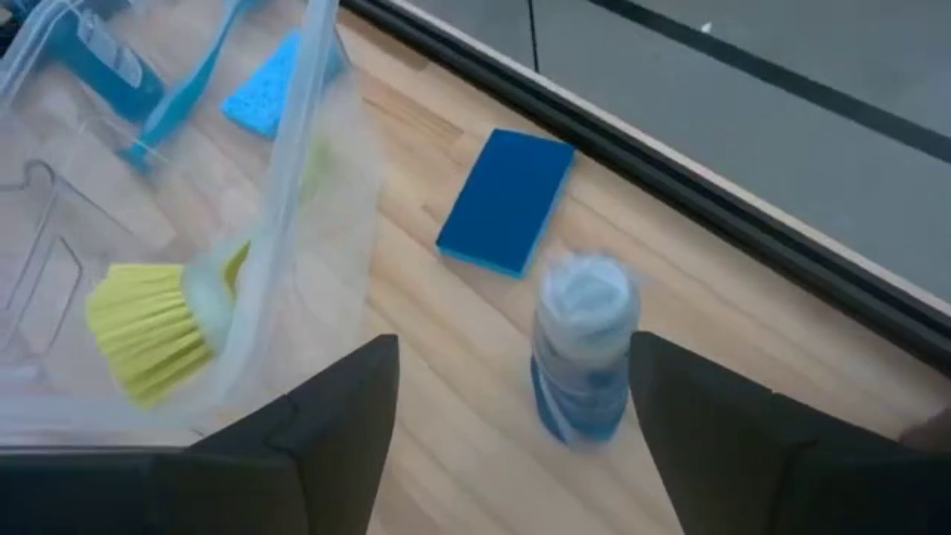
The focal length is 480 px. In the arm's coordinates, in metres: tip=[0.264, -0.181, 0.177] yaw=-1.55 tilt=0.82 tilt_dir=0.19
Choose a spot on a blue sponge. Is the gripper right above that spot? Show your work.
Blue sponge: pixel (491, 232)
Spot straight below the gripper: (547, 444)
Gap right in the image: about -0.028 m
Gap up in the image: about 0.136 m
Image right, in the arm's axes = (cos(yaw), sin(yaw)) = (cos(-1.55), sin(-1.55)) = (0.021, -1.000)
Image up, in the arm's axes = (-sin(yaw), cos(yaw)) = (1.000, 0.021)
Move = gap right * image right + gap up * image up = -0.028 * (0.021, -1.000) + 0.136 * (1.000, 0.021) = (0.135, 0.031) m
Target = tip + move = (0.264, -0.181) + (0.135, 0.031) = (0.399, -0.150) m
Distance to move = sqrt(0.135^2 + 0.031^2) = 0.139 m
Lined up (within 0.02 m)? 0.139 >= 0.02, so no
